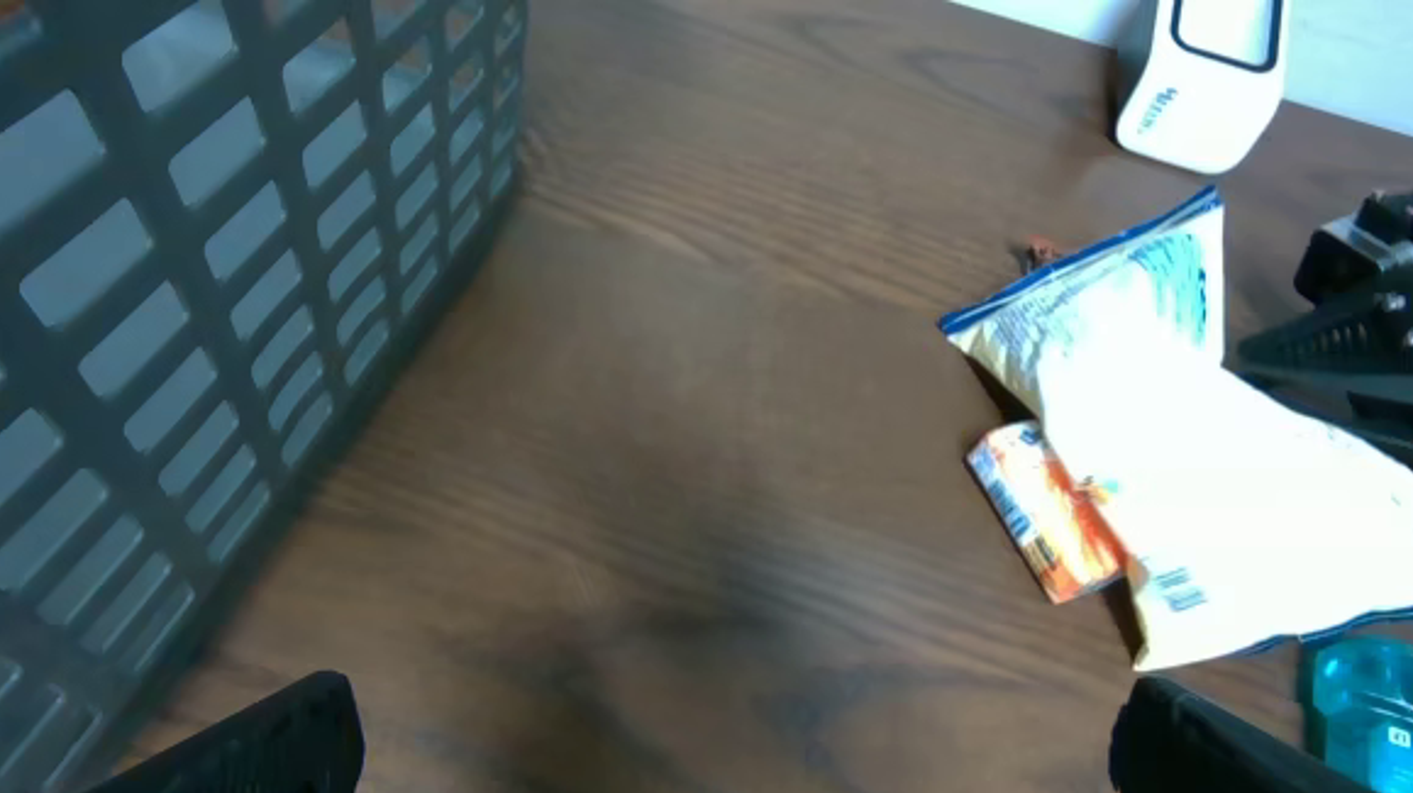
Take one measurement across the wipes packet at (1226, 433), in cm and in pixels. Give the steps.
Real size ≈ 17.8 cm
Edge pixels: (1115, 237), (1337, 628)
Size in pixels = √((1337 − 1115)² + (628 − 237)²) = 450 px
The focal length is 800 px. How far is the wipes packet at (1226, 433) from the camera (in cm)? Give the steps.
Depth = focal length × real size / size in pixels = 800 × 17.8 / 450 = 31.6 cm
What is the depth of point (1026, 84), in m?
0.543
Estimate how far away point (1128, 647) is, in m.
0.330
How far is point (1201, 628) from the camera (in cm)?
30.8
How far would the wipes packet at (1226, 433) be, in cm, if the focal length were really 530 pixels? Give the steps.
Depth = focal length × real size / size in pixels = 530 × 17.8 / 450 = 21.0 cm
